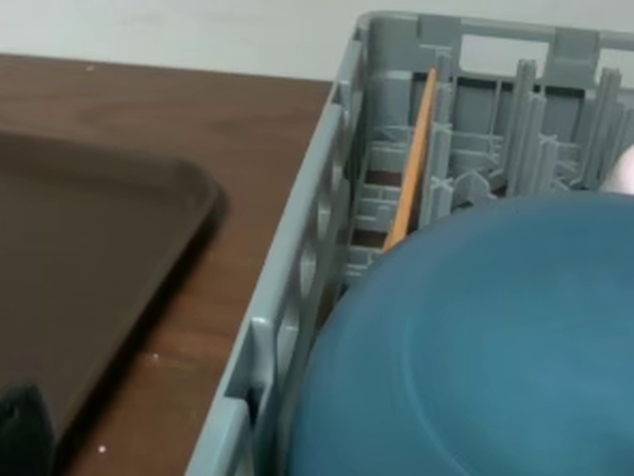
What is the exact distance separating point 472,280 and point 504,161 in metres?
0.279

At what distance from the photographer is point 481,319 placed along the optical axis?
0.198 metres

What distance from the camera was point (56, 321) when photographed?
35.4 cm

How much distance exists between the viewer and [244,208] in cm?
44.5

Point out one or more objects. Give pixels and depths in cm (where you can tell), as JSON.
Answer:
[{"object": "rack", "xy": [299, 295]}, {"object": "plate", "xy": [620, 381], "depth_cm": 17.7}]

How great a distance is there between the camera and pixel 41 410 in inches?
3.81

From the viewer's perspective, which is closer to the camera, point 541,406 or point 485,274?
point 541,406

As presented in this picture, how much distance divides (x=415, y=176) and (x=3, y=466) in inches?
11.55

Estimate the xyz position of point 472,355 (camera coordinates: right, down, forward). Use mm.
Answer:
(43, 32, 189)

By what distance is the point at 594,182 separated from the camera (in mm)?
455

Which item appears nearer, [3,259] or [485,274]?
[485,274]

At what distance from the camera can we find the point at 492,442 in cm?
16.9

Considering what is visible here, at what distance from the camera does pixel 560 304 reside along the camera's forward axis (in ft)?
0.650

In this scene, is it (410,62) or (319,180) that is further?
(410,62)

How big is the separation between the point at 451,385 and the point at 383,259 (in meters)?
0.060

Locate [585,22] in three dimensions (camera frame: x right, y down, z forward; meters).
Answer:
(0.226, -0.181, 0.552)

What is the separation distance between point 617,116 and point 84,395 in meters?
0.382

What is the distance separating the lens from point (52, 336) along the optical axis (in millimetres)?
345
